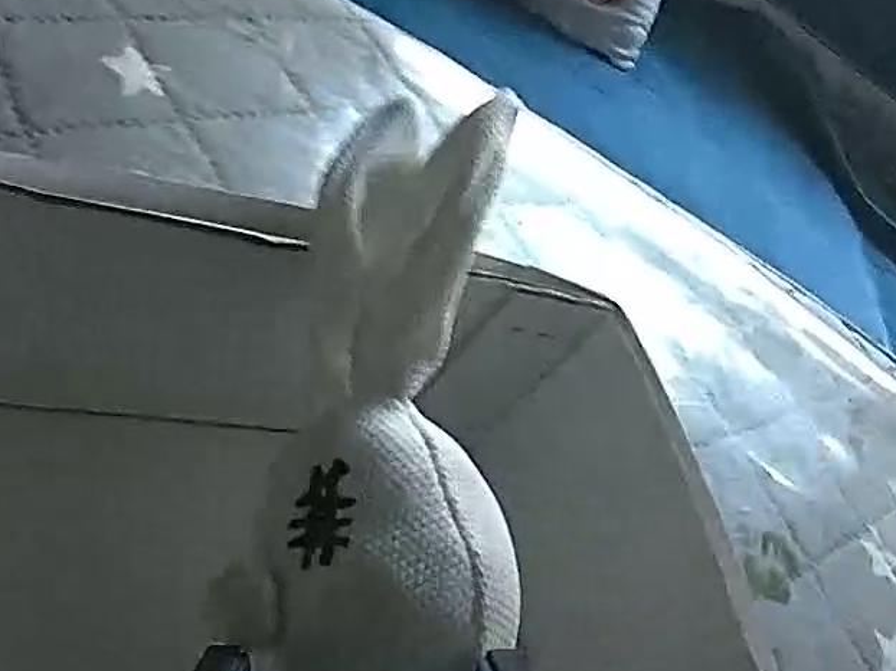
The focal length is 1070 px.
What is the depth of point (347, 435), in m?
0.150
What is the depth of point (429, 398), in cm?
27.4
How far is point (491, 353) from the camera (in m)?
0.263
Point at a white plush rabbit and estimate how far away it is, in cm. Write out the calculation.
Location: (368, 608)
Endpoints: (255, 527), (506, 527)
Span in pixels = 506 - 255 = 251 px
Actual span ≈ 3.6 cm
Distance from the camera = focal length · actual span / span in pixels = 1070 · 3.6 / 251 = 15.3 cm
